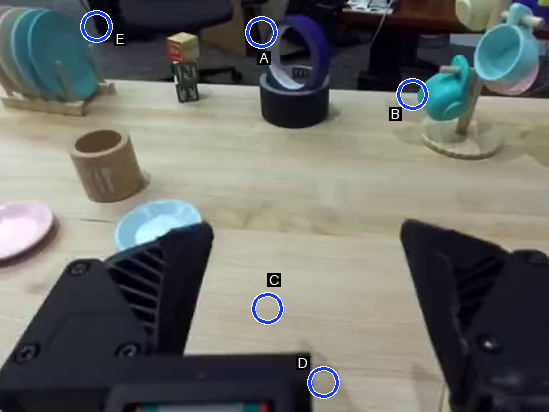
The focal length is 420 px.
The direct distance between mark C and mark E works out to 358.3 centimetres.
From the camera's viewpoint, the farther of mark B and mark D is mark B.
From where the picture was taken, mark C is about 34.1 centimetres away.
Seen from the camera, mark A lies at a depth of 303.8 centimetres.
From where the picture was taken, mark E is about 331.2 centimetres away.
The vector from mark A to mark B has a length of 267.2 centimetres.
